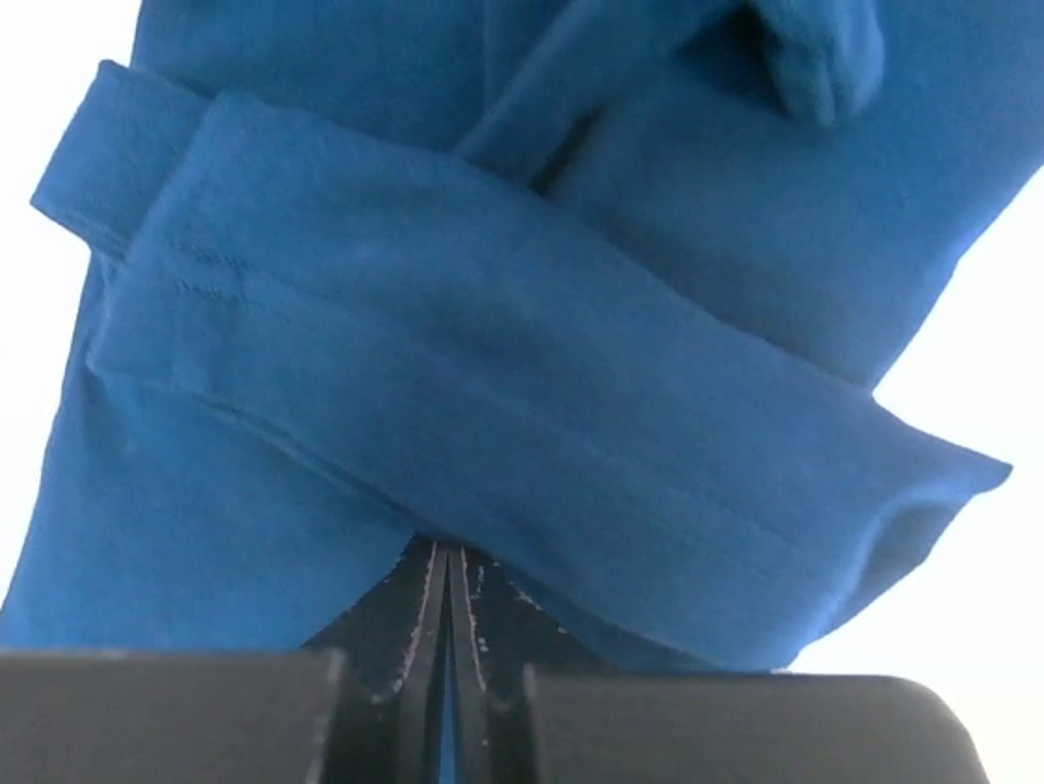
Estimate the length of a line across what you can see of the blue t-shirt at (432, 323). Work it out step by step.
True size ≈ 17.5 cm
Opposite edges: (78, 315), (913, 336)
Size in pixels = √((913 - 78)² + (336 - 315)²) = 835 px
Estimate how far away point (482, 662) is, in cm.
7.8
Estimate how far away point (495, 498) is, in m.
0.128
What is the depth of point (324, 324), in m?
0.132
